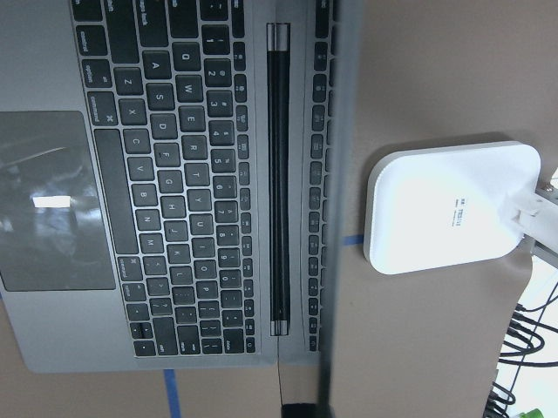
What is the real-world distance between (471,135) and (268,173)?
0.680 feet

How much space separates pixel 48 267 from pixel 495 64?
395 mm

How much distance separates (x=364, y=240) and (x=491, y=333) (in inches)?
9.42

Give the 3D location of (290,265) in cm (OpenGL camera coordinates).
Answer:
(0.9, -4.3, -32.1)

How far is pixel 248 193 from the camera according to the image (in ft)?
0.935

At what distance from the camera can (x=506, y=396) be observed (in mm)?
636

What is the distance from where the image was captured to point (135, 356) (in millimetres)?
343

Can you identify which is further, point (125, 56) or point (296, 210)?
point (296, 210)

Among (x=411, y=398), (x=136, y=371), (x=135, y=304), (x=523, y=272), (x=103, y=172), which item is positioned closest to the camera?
(x=103, y=172)

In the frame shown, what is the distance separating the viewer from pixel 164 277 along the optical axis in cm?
30.6

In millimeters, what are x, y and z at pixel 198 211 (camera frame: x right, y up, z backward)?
(-57, 0, -286)

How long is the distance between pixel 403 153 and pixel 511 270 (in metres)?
0.214

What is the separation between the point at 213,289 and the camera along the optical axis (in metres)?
0.316

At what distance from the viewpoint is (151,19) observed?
0.763ft

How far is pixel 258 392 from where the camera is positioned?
1.400ft

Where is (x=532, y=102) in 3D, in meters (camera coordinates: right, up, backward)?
(0.234, 0.100, -0.372)

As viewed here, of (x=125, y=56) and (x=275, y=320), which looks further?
(x=275, y=320)

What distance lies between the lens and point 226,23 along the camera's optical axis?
9.38 inches

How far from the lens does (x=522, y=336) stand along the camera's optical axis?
581 mm

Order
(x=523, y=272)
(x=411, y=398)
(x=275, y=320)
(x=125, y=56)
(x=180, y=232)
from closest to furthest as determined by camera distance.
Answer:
1. (x=125, y=56)
2. (x=180, y=232)
3. (x=275, y=320)
4. (x=523, y=272)
5. (x=411, y=398)

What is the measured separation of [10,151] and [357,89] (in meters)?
0.249

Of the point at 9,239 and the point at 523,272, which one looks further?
the point at 523,272

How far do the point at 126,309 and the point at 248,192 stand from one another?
5.38 inches
